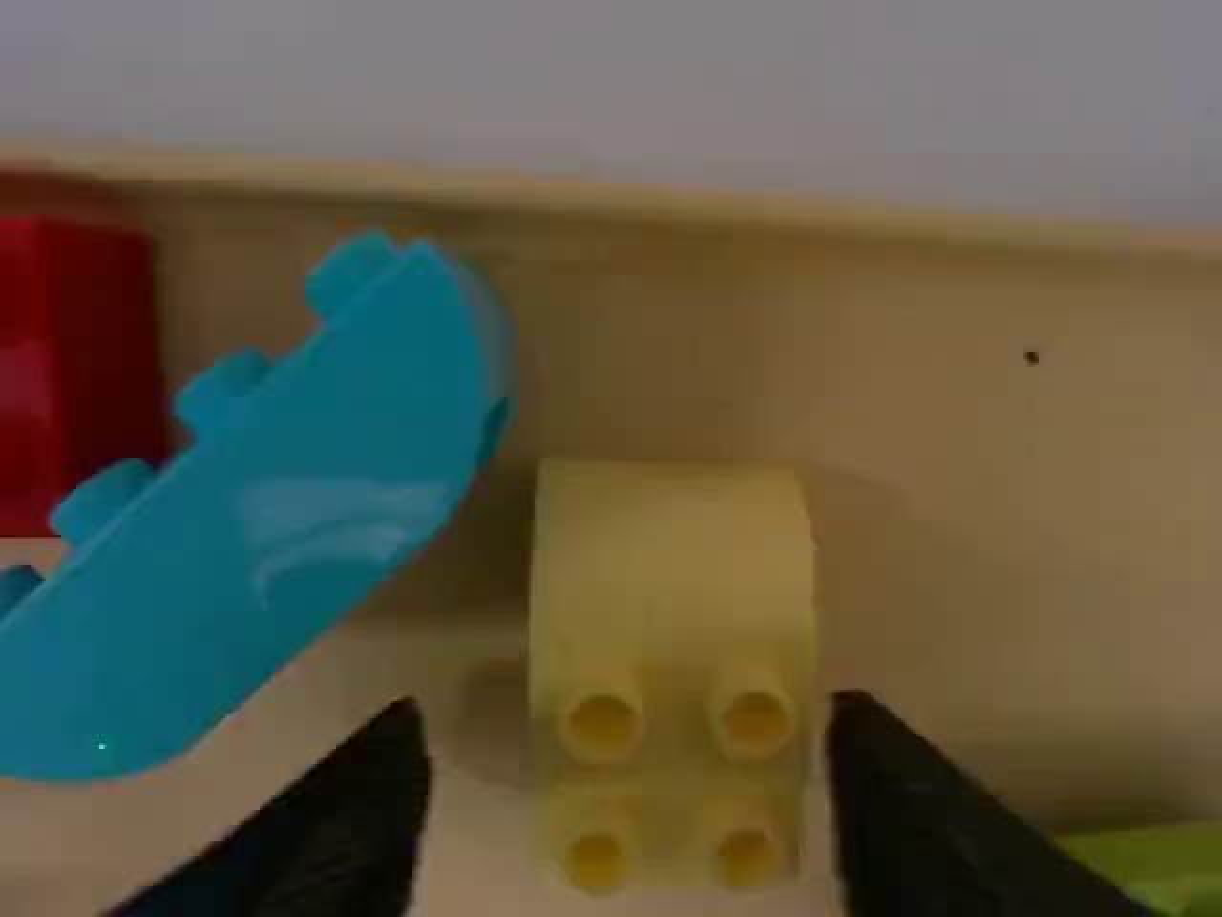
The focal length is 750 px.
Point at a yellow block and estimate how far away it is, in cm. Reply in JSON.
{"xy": [673, 575], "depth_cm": 8.1}
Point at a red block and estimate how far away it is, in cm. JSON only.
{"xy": [77, 365], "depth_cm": 7.6}
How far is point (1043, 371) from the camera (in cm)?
10.1
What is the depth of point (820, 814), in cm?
11.0
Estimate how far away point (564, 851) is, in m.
0.082
